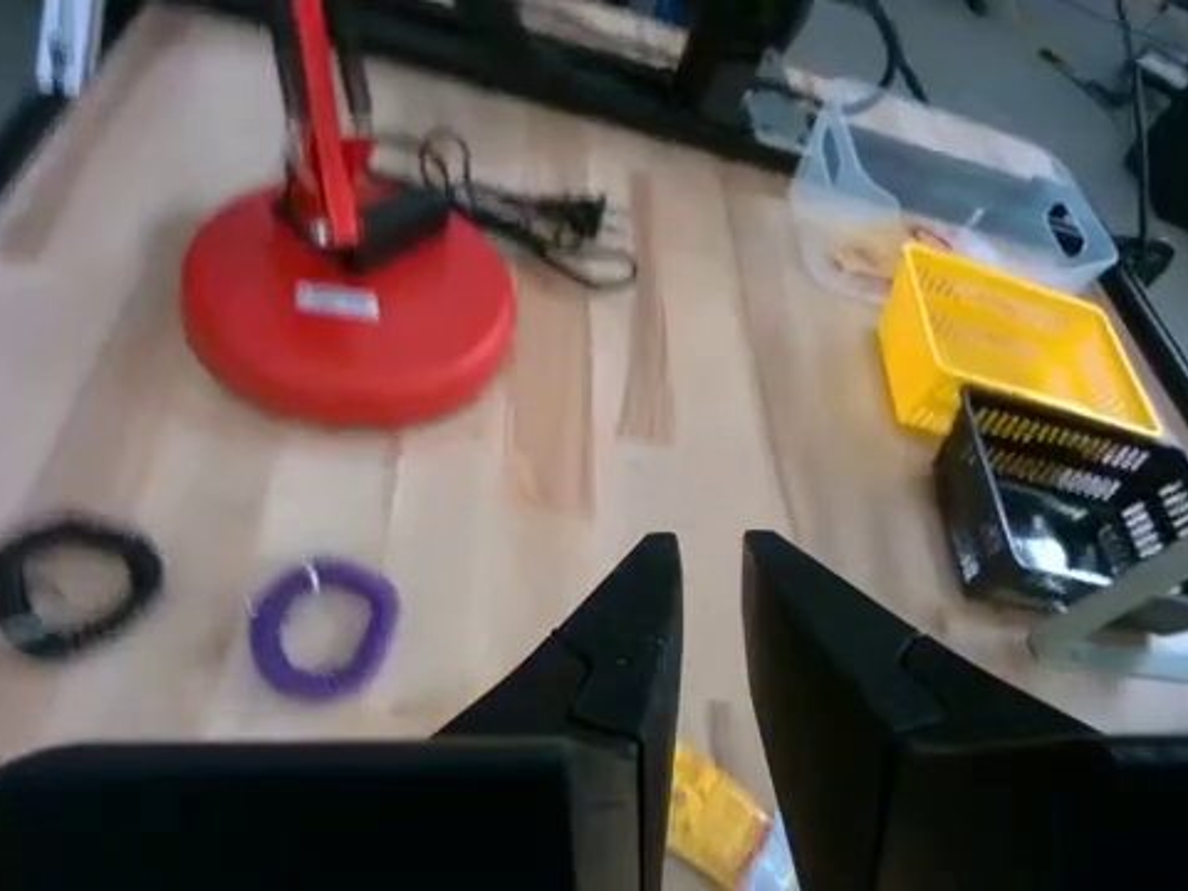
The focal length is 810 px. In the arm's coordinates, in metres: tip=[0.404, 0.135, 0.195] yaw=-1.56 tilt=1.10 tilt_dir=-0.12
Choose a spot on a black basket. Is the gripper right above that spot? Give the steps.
Black basket: pixel (1070, 496)
Going straight down, the gripper lands: below the image
Offset right in the image ≈ 0.307 m
Offset up in the image ≈ 0.235 m
Image right, in the arm's axes = (cos(yaw), sin(yaw)) = (cos(-1.56), sin(-1.56)) = (0.011, -1.000)
Image up, in the arm's axes = (-sin(yaw), cos(yaw)) = (1.000, 0.011)
Move = offset right × image right + offset up × image up = 0.307 × (0.011, -1.000) + 0.235 × (1.000, 0.011) = (0.238, -0.304) m
Goal = tip + move = (0.404, 0.135) + (0.238, -0.304) = (0.642, -0.169) m
Length of the move = √(0.238² + (-0.304)²) = 0.386 m
Lined up (within 0.02 m)? 0.386 ≥ 0.02, so no
